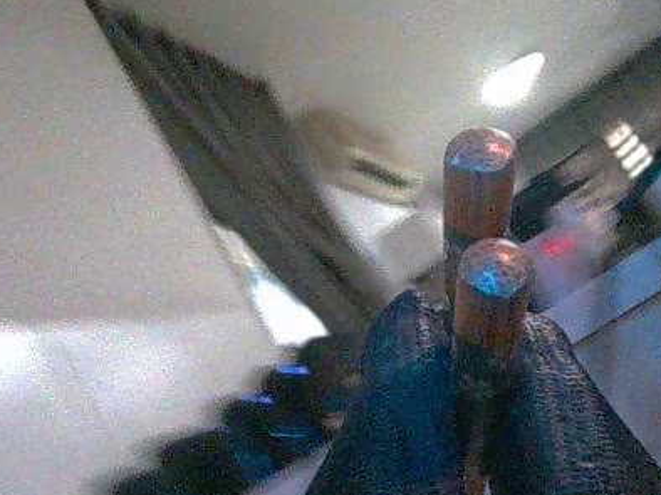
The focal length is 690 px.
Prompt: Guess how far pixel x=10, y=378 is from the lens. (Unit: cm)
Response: It's about 89.6 centimetres away.

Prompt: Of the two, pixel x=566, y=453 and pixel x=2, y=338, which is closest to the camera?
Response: Pixel x=566, y=453 is in front.

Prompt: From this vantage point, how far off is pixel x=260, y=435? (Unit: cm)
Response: It's roughly 77.8 centimetres from the lens.

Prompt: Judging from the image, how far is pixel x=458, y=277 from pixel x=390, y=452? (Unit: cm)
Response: I'd say 2.0 centimetres.

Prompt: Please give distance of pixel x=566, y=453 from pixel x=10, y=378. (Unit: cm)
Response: I get 94.9 centimetres.

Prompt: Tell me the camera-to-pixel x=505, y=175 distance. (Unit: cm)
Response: Close to 8.0 centimetres.

